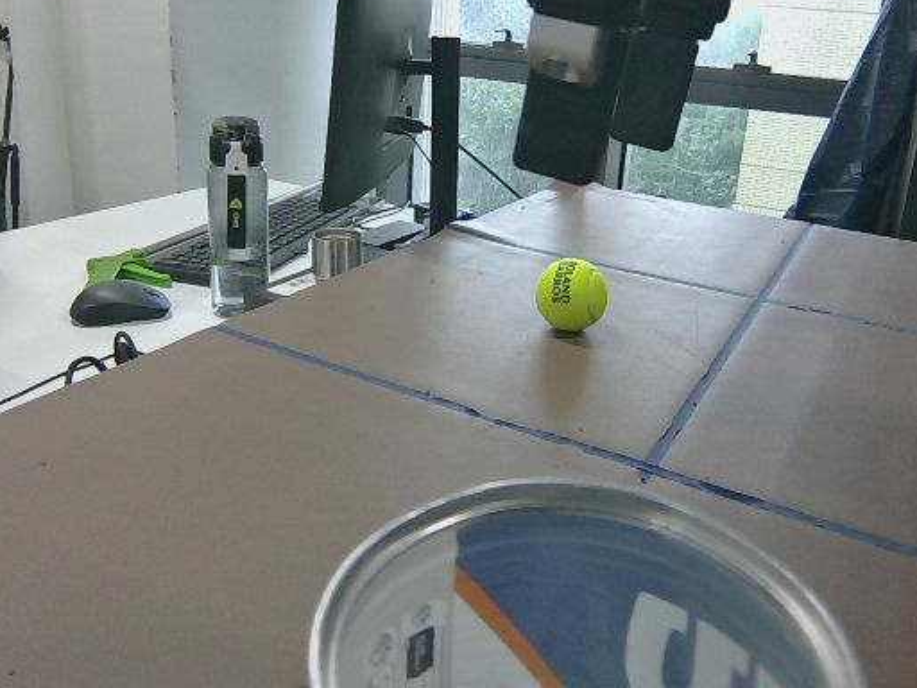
**Question:** How much is the width of the yellow-green tennis ball, in centimeters? Reply in plain English.
**Answer:** Somewhere near 6.5 cm.

**Question:** what depth is the yellow-green tennis ball at
(Unit: centimeters) Reply in plain English.
**Answer:** 77.0 cm.

